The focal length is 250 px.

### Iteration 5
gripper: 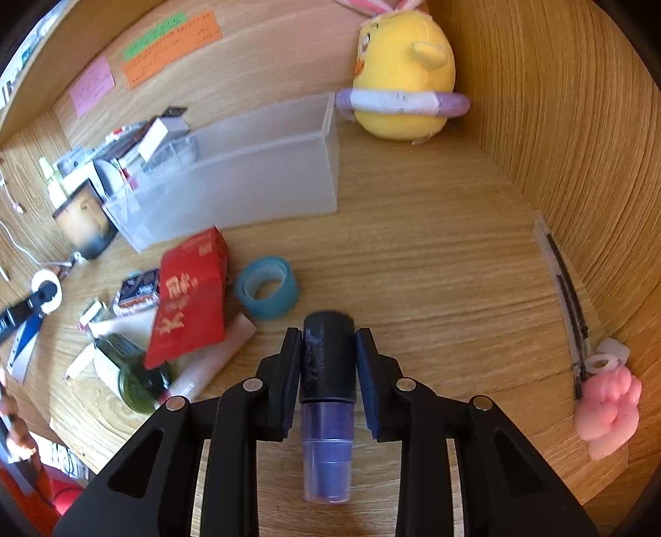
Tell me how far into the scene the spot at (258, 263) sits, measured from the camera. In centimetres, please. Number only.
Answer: 16.7
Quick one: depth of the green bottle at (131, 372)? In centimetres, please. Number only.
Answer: 10.4

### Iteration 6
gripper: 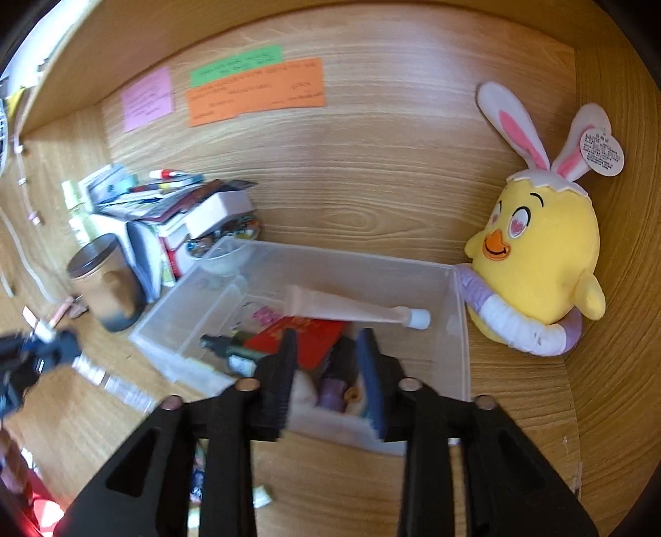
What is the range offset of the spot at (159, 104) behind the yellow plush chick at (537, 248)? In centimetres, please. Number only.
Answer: 12.7
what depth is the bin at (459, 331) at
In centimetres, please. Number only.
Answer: 16.6
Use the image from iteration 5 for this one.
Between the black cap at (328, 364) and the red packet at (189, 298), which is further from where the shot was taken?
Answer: red packet
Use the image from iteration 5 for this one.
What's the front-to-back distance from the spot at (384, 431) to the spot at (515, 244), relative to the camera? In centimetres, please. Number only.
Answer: 8.6

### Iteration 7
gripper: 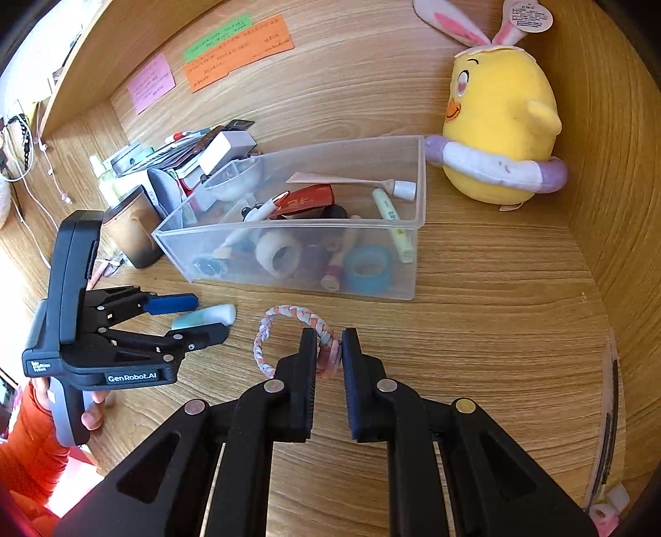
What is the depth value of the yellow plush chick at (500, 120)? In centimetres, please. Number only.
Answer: 14.3
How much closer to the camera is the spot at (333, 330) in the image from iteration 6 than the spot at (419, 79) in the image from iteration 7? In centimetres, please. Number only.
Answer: 3.6
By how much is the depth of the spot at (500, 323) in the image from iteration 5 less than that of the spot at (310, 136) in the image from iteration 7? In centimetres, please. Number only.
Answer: 24.0
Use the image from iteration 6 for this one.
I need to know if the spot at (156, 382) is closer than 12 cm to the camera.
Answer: No
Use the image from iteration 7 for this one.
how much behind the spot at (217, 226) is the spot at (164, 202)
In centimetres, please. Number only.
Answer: 16.1
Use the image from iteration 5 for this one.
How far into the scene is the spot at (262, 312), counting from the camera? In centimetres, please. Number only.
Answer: 14.9
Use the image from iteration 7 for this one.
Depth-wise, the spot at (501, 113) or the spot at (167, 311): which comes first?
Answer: spot at (501, 113)
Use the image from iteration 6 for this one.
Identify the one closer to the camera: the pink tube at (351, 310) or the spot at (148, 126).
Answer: pink tube at (351, 310)
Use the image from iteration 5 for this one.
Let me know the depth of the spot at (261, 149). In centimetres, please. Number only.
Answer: 16.3
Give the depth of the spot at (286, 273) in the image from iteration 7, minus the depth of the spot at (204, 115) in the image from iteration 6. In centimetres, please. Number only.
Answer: -7.8
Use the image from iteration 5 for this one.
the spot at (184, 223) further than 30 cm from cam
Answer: No
